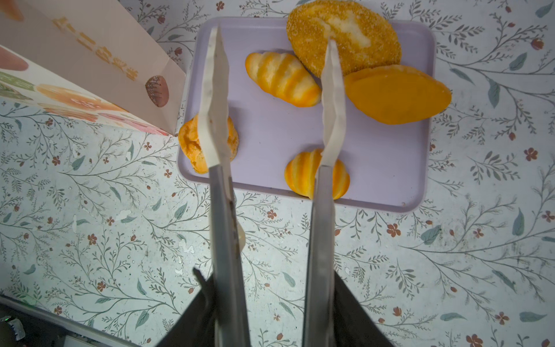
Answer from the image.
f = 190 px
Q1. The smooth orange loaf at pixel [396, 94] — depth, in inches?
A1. 9.7 inches

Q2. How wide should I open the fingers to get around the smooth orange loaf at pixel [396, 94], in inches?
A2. 2.9 inches

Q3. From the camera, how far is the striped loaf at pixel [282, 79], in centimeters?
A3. 28.6 centimeters

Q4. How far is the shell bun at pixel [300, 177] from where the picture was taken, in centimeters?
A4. 26.4 centimeters

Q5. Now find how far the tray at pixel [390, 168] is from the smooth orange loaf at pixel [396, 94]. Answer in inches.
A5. 3.9 inches

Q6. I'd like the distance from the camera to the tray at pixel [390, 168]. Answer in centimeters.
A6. 28.8 centimeters

